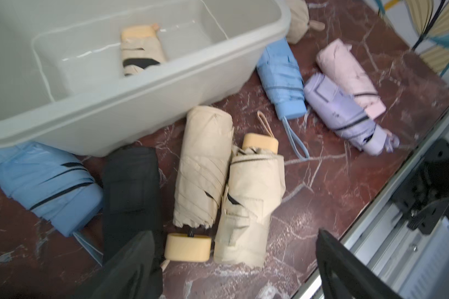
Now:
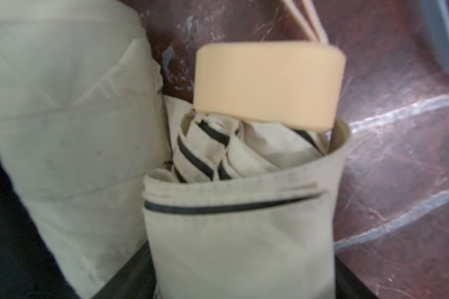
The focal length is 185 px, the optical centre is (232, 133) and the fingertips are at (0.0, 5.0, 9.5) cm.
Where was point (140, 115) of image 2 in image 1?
[230, 145]
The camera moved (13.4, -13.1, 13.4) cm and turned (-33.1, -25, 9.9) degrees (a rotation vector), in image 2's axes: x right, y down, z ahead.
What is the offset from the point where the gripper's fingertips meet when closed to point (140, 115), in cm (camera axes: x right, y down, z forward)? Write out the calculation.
Match in image 1: (230, 145)
Lens distortion: small
With the camera's turn undone = (230, 145) rotated by (33.1, 25, -9.9) degrees = (316, 14)
Shift in x = 316 - 140 = 176 px
Pixels from centre = 316 - 232 = 84 px
Depth = (focal length × move right - pixels from centre × move ahead) / shift = (185 × 13.4 - 84 × 13.4) / 176 = (2479 - 1125.6) / 176 = 1353.4 / 176 = 7.7 cm
Right of the camera = (x - centre x) × depth / focal length = (140 - 232) × 7.7 / 185 = -3.8 cm
Down from the camera = (y - centre y) × depth / focal length = (115 - 133) × 7.7 / 185 = -0.7 cm
From the fingertips = (right, down, depth) - fingertips = (-3.8, -0.7, 7.7) - (0.0, 5.0, 9.5) = (-3.8, -5.7, -1.8) cm
If I closed now, would that point be between the fingertips? no
